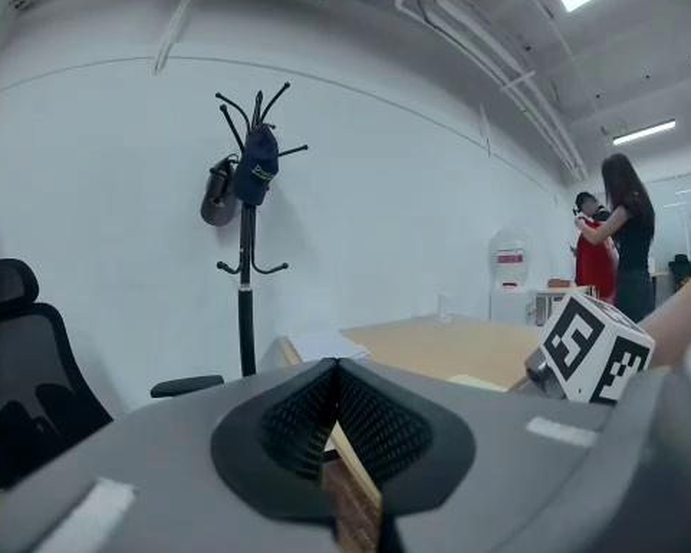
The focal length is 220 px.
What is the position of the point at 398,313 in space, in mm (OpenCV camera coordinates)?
(287, 204, 1159)

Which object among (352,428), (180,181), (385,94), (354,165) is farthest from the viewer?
(385,94)

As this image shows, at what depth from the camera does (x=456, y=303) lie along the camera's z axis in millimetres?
1372

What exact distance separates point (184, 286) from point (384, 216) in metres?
0.988

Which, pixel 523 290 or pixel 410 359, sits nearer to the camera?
pixel 410 359

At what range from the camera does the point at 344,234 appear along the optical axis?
3.326 ft

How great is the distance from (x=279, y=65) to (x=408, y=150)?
35.87 inches

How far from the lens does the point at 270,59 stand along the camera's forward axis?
807 mm

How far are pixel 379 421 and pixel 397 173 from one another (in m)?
1.292

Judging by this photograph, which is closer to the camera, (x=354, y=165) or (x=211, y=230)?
(x=211, y=230)

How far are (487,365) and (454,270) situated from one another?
90.9 centimetres

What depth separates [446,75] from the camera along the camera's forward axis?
1.456 m

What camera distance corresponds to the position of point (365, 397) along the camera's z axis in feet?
0.267

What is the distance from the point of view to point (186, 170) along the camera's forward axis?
0.694 metres

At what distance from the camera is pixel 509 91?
1.372m

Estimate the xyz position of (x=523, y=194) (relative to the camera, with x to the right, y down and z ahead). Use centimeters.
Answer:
(202.3, -87.5, 196.5)

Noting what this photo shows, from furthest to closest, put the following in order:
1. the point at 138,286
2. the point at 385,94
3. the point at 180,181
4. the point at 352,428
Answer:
the point at 385,94
the point at 180,181
the point at 138,286
the point at 352,428

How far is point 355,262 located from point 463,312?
2.980ft

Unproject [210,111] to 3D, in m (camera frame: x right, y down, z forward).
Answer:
(-0.607, -0.738, 0.710)

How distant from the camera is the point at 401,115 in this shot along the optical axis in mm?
1183

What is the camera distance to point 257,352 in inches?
33.37

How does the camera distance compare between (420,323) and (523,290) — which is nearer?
(420,323)

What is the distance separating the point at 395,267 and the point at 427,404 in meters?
1.115
